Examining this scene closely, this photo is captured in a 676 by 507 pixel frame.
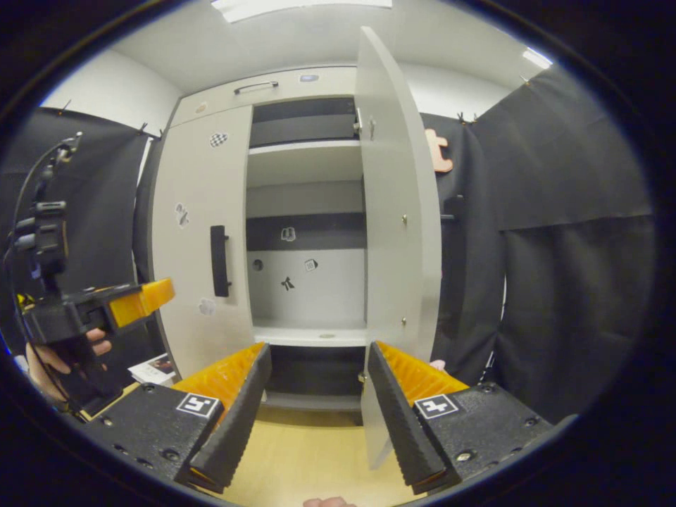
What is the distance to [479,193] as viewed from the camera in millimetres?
918

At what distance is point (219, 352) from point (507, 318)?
123.5 cm

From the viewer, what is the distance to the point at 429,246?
5.88 inches

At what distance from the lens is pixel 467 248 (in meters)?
0.923

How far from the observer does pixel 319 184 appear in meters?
0.665

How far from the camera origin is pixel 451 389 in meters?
0.080

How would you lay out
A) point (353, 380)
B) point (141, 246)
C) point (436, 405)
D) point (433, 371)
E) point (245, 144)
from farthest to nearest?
1. point (141, 246)
2. point (353, 380)
3. point (245, 144)
4. point (433, 371)
5. point (436, 405)

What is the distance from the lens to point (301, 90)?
0.392m

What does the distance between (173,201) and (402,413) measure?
1.775 feet

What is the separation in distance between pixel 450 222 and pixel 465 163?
1.238ft

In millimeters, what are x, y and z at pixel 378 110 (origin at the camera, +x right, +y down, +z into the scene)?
(55, -201, 226)

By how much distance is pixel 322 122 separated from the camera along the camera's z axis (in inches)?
20.99

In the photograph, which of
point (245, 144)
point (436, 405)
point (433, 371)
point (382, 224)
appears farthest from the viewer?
point (245, 144)

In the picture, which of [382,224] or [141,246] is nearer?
[382,224]

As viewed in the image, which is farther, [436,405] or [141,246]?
[141,246]

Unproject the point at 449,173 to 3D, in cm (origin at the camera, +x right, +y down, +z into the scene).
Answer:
(54.3, -43.3, 93.0)

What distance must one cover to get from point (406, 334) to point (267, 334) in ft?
1.315

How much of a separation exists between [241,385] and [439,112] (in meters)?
1.463

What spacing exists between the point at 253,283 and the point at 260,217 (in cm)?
24.7

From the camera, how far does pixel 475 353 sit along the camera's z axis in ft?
3.131

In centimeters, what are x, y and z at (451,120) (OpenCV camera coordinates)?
(65.9, -84.2, 94.1)

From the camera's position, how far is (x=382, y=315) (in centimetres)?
28.8

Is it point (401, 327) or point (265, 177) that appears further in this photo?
point (265, 177)
